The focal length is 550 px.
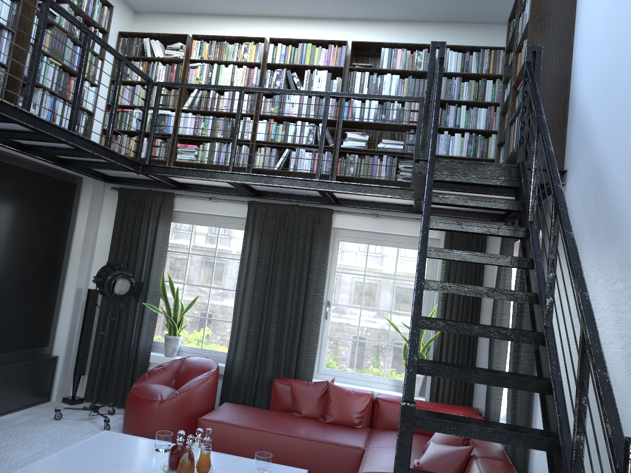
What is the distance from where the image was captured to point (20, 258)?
525 cm

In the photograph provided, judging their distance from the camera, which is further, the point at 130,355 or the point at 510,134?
the point at 130,355

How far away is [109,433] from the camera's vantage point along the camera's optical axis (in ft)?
14.1

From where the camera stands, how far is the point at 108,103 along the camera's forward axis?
6.18 metres

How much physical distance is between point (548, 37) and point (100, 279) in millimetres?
4411

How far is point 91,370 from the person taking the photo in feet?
19.4

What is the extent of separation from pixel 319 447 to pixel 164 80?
13.6 ft

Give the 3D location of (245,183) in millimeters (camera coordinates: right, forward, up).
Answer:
(-649, 5068, 286)

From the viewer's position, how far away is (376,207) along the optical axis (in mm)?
5684

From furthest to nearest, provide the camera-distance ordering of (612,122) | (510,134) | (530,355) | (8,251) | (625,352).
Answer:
(8,251) → (510,134) → (530,355) → (612,122) → (625,352)

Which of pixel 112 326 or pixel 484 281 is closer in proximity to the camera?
pixel 484 281

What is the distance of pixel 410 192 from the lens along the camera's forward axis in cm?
477

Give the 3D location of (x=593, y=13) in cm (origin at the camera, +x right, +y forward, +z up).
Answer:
(164, 322, 119)

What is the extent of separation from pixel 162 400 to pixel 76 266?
1997mm

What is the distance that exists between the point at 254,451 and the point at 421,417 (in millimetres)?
2890

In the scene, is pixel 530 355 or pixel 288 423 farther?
pixel 288 423

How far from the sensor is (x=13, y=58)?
14.9 feet

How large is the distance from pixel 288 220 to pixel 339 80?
1.56 meters

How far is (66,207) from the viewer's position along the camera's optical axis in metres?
5.85

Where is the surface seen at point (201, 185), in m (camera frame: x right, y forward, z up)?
(-1.27, 6.07, 0.32)

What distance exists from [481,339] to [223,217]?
9.92 ft

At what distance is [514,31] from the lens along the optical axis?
4486 mm

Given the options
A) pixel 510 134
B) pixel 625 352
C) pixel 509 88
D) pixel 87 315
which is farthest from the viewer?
pixel 87 315
